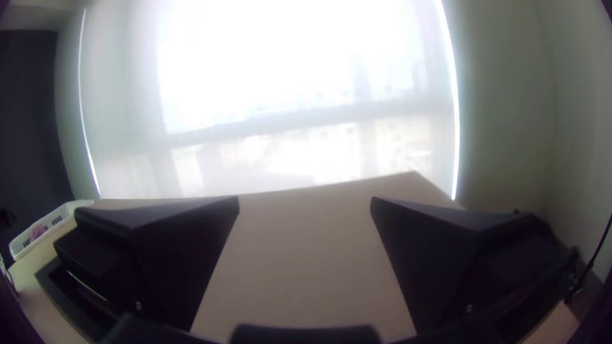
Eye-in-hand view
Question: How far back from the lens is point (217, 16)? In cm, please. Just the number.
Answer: 67.6

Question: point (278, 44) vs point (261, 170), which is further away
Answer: point (261, 170)

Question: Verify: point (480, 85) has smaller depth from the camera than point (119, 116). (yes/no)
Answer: Yes

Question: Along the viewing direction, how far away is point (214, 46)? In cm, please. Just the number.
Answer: 70.3

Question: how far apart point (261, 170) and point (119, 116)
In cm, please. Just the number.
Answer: 79.0

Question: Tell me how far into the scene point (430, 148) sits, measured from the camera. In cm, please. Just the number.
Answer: 74.2

